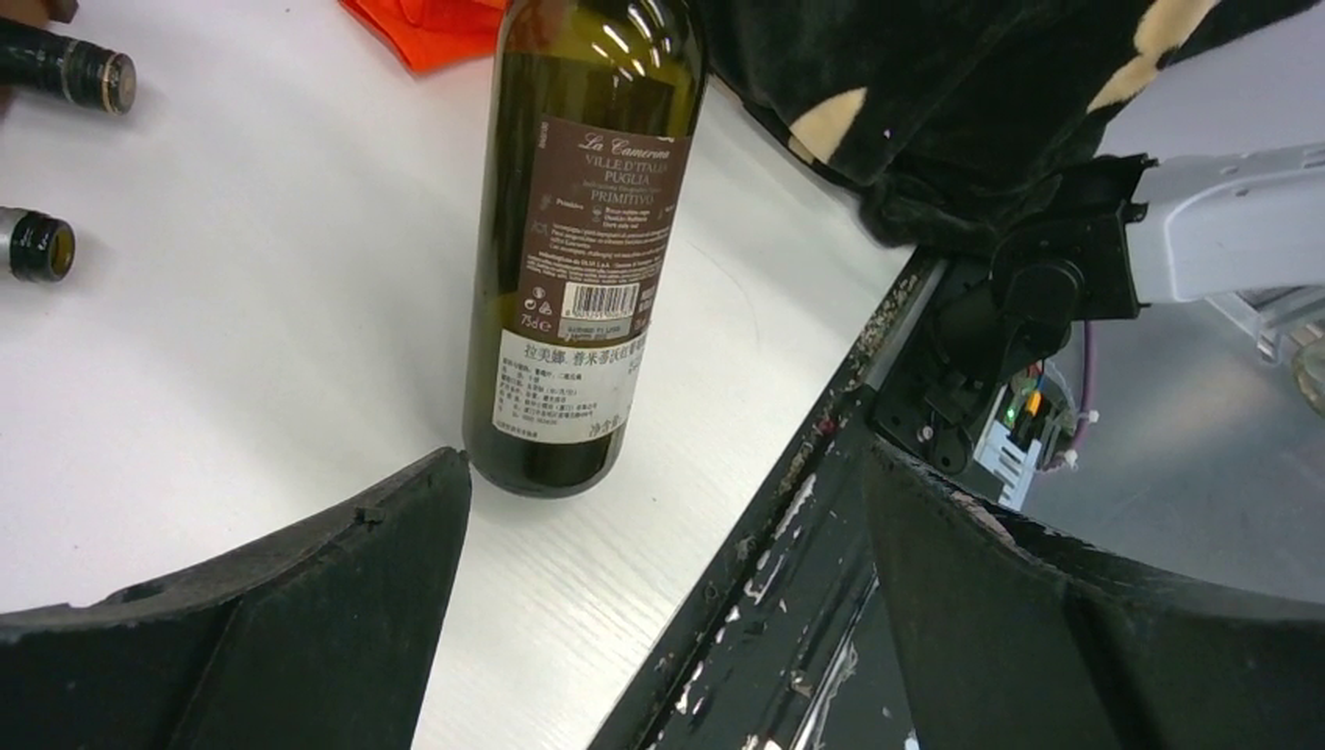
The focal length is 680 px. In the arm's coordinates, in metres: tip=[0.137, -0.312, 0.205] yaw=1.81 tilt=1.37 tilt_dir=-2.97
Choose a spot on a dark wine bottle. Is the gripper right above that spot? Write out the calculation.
Dark wine bottle: pixel (39, 242)
Spot straight below the gripper: (532, 600)
Error right in the image ≈ -0.214 m
Error up in the image ≈ 0.120 m
Image right, in the arm's axes = (cos(yaw), sin(yaw)) = (cos(1.81), sin(1.81)) = (-0.237, 0.972)
Image up, in the arm's axes = (-sin(yaw), cos(yaw)) = (-0.972, -0.237)
Move = error right × image right + error up × image up = -0.214 × (-0.237, 0.972) + 0.120 × (-0.972, -0.237) = (-0.066, -0.236) m
New position = tip + move = (0.137, -0.312) + (-0.066, -0.236) = (0.071, -0.548) m
Distance to move = √((-0.066)² + (-0.236)²) = 0.245 m
Lined up (within 0.02 m)? 0.245 ≥ 0.02, so no
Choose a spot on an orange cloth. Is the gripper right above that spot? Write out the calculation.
Orange cloth: pixel (439, 32)
Spot straight below the gripper: (532, 600)
Error right in the image ≈ -0.090 m
Error up in the image ≈ 0.326 m
Image right, in the arm's axes = (cos(yaw), sin(yaw)) = (cos(1.81), sin(1.81)) = (-0.237, 0.972)
Image up, in the arm's axes = (-sin(yaw), cos(yaw)) = (-0.972, -0.237)
Move = error right × image right + error up × image up = -0.090 × (-0.237, 0.972) + 0.326 × (-0.972, -0.237) = (-0.296, -0.165) m
New position = tip + move = (0.137, -0.312) + (-0.296, -0.165) = (-0.159, -0.477) m
Distance to move = √((-0.296)² + (-0.165)²) = 0.339 m
Lined up (within 0.02 m)? 0.339 ≥ 0.02, so no
